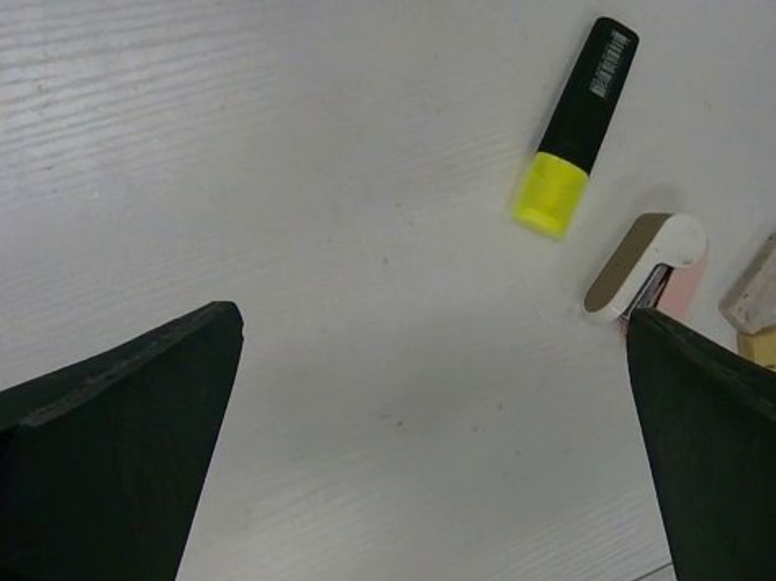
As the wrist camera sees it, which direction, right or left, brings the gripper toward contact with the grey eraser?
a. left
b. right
b

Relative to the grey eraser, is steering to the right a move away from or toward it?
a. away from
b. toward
b

